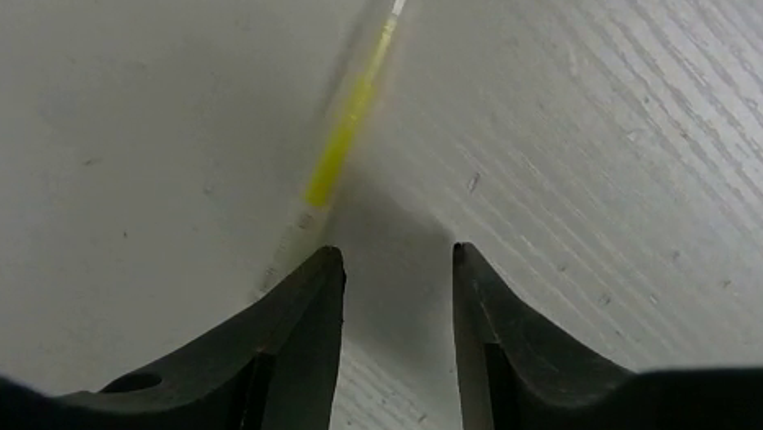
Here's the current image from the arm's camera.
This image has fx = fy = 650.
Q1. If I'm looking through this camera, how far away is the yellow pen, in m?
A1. 0.16

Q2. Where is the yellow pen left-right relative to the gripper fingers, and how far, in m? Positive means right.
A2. -0.02

